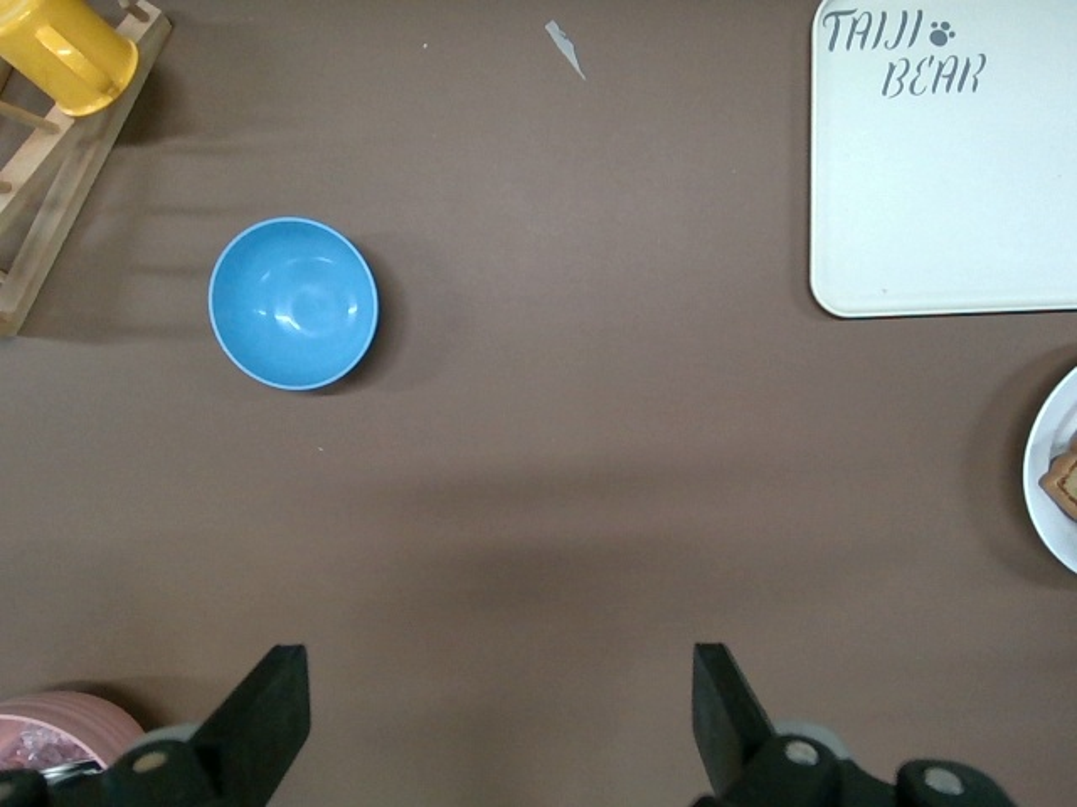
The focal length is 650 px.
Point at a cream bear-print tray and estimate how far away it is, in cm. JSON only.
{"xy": [944, 101], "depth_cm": 52.9}
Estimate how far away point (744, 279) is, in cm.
54.9
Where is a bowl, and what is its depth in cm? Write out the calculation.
Location: (293, 293)
Opposite edges: (293, 217), (293, 389)
Size in pixels = 389 − 217 = 172 px
Physical size ≈ 13.5 cm
Distance = focal length × physical size ÷ size in pixels = 650 × 13.5 ÷ 172 = 51.0 cm
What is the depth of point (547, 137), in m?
0.54
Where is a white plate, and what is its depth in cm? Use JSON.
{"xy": [1040, 511], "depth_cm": 55.6}
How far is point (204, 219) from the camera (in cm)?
55.2
